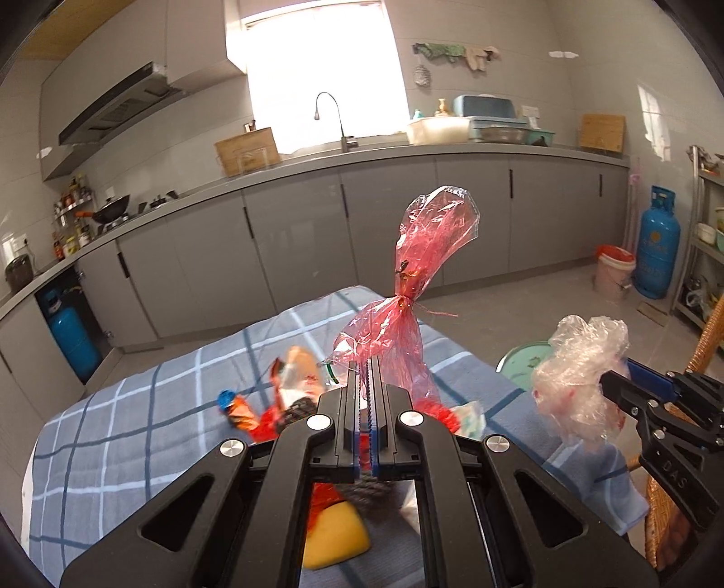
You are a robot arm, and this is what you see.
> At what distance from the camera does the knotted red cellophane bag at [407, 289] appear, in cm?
About 15 cm.
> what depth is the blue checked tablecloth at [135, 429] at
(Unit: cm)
About 30 cm.
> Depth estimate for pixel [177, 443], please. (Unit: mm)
About 285 mm.
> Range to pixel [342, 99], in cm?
About 137 cm.
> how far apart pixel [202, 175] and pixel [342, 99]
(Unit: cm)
About 99 cm.
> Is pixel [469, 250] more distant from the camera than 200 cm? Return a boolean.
False
